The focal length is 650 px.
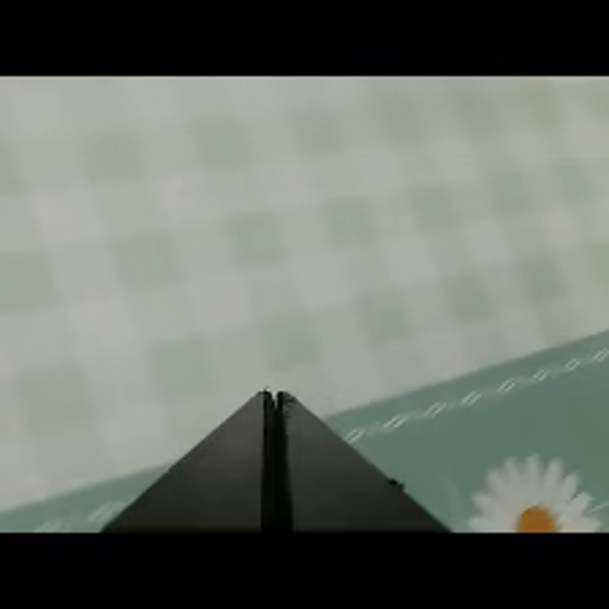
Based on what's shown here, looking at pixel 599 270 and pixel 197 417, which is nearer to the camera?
pixel 197 417

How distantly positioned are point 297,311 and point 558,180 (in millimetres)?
274

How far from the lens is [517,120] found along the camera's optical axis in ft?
1.802

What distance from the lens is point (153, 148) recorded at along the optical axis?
0.438 meters

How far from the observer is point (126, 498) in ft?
1.251

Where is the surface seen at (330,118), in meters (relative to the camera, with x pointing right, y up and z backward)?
(0.035, 0.150, -0.496)

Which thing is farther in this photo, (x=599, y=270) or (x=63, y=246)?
(x=599, y=270)

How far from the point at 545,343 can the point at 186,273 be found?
0.955 ft

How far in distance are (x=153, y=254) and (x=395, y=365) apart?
0.185m

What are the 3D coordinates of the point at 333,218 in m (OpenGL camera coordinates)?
(0.036, 0.070, -0.476)

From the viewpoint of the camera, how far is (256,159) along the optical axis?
1.522ft

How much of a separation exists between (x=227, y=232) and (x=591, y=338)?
0.315m

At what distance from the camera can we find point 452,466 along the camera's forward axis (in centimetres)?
46.4

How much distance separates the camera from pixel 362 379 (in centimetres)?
45.3

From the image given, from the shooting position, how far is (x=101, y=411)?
38.6cm

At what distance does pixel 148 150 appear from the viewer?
1.431 feet

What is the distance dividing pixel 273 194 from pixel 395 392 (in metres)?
0.164

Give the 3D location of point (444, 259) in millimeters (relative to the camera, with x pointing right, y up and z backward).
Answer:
(124, 43, -503)

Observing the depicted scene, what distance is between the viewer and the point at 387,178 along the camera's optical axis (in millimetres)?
501

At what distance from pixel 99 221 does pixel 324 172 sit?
6.65 inches
